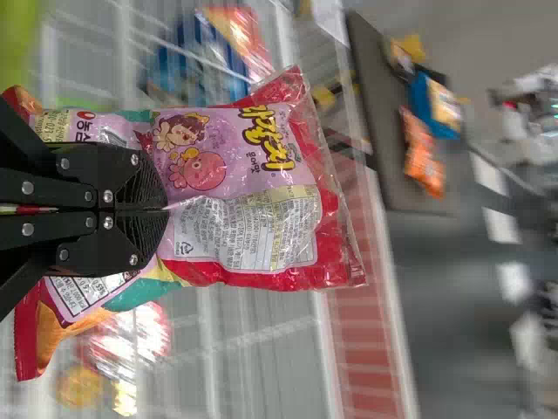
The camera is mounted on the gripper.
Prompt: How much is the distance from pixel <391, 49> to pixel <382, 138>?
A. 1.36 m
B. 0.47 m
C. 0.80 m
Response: B

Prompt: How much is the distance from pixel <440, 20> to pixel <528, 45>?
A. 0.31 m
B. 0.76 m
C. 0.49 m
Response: C

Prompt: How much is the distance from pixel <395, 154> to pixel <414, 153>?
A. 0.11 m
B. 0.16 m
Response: A

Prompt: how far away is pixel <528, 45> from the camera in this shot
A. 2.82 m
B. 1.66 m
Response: B

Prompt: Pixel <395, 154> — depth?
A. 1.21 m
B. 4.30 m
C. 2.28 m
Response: A

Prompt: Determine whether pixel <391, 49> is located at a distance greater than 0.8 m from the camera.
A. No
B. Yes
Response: B

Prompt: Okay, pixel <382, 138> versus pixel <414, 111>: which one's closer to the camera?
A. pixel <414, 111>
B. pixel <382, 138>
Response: B

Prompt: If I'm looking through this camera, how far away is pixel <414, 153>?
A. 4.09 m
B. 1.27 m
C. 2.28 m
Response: B

